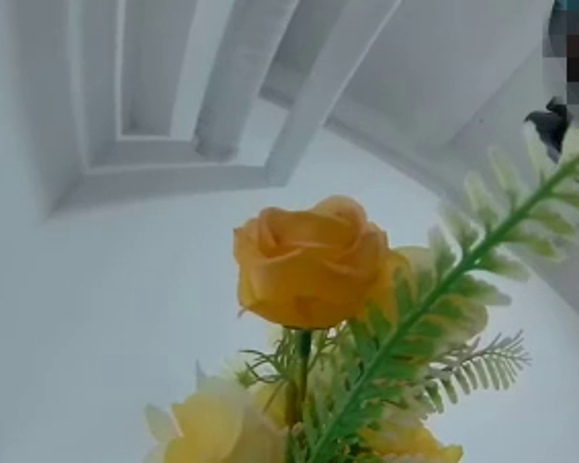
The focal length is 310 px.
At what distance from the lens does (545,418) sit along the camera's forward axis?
0.922 metres

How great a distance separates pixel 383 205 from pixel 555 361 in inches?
47.69

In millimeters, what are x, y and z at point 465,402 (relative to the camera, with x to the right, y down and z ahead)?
(558, 491, 781)

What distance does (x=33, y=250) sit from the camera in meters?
0.569

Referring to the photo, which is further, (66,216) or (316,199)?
(316,199)

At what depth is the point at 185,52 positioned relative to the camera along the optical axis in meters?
0.804

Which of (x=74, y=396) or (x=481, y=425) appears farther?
(x=481, y=425)

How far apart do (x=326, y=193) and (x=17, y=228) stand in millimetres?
896

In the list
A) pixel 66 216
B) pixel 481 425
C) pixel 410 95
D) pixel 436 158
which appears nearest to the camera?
pixel 66 216

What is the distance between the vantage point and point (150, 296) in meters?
0.615

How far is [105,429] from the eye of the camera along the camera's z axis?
41.1 cm

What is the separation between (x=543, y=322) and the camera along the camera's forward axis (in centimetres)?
134.7

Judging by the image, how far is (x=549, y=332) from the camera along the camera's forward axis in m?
1.331

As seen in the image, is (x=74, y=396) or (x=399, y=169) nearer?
(x=74, y=396)

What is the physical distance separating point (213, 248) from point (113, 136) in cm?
48.9

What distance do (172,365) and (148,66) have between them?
0.797m

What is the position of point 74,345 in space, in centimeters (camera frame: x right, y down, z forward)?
(-41.4, 19.5, 48.5)

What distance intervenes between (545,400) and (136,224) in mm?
1677

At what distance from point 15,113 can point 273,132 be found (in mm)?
888

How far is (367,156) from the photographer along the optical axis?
1409mm

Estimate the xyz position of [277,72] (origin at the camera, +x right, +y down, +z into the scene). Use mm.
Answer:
(-61, -891, 1745)

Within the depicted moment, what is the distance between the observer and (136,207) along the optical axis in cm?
75.1

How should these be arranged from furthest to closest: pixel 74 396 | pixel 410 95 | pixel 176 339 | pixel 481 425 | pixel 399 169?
pixel 410 95
pixel 399 169
pixel 481 425
pixel 176 339
pixel 74 396
